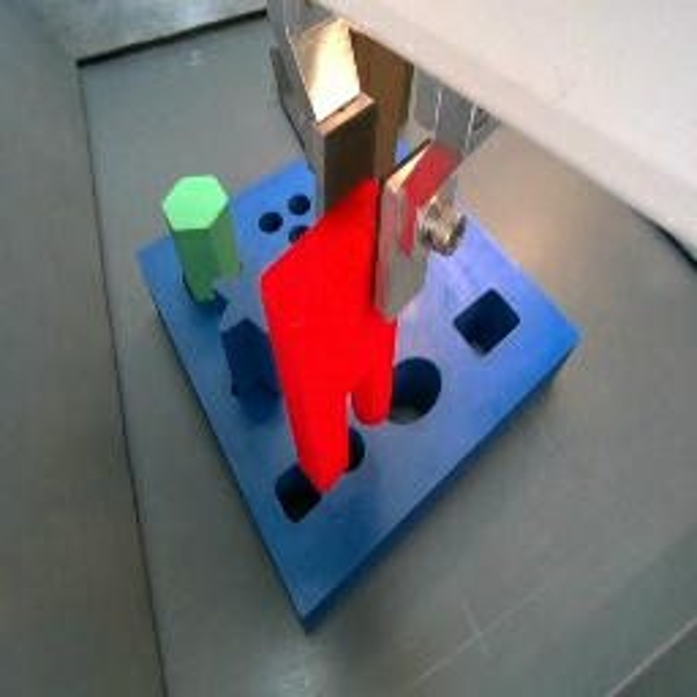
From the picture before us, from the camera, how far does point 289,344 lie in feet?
0.432

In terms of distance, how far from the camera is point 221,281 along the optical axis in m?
0.239

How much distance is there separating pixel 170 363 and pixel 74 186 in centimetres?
17.1

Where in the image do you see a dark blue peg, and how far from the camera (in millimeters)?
(251, 355), 251 millimeters

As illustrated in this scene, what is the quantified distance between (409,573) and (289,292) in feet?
0.643

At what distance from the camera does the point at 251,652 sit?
25.0cm

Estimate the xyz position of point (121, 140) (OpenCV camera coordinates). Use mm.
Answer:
(-233, -168, 449)

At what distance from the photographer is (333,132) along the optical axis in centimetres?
12.8

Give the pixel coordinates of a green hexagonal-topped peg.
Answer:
(194,232)

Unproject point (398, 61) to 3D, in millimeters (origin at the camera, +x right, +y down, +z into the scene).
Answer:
(41, -151, 295)

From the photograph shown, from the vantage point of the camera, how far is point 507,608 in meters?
0.263

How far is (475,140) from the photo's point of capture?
0.100 meters

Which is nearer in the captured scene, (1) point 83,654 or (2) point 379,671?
(1) point 83,654

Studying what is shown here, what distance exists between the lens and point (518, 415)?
30.8 centimetres

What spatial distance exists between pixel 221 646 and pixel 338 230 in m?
0.210

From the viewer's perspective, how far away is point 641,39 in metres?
0.055

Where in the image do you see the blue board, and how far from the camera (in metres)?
(505,382), 0.274 metres

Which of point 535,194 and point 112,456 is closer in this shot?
point 112,456

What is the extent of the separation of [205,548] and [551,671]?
21.8 centimetres

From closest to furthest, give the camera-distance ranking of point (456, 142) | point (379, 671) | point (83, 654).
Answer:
1. point (456, 142)
2. point (83, 654)
3. point (379, 671)
